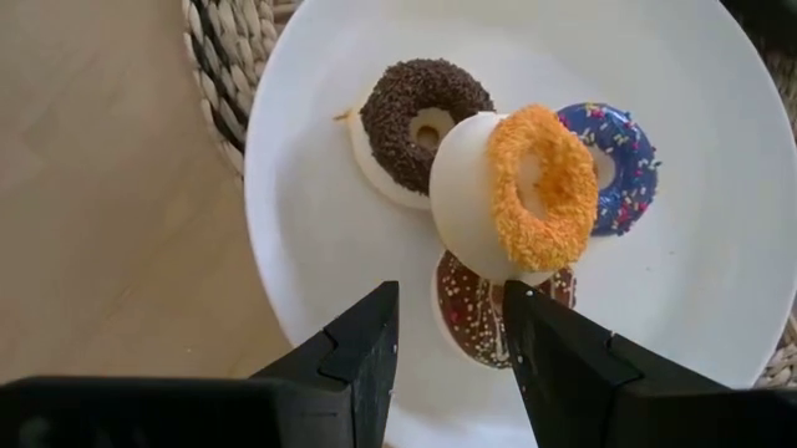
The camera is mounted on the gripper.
What's the horizontal offset of the chocolate-iced donut at pixel (427, 95) from the tool tip in this view (cm)?
Roughly 0.2 centimeters to the left for the chocolate-iced donut at pixel (427, 95).
how far should the hand go to the side and up or down to be in front of the small orange-iced donut at pixel (543, 234)
[cm]
It needs 2.6 centimeters to the right and 1.9 centimeters up.
What depth would a depth sensor at the camera report for the small orange-iced donut at pixel (543, 234) (cm)?
It's about 10.2 centimeters away.
In the gripper's camera frame: up or down to point at the chocolate-iced donut at pixel (427, 95)?
Up from the camera's view.
Looking at this photo, what's the depth of the chocolate donut at pixel (468, 298) (cm)?
Looks like 12.8 centimeters.
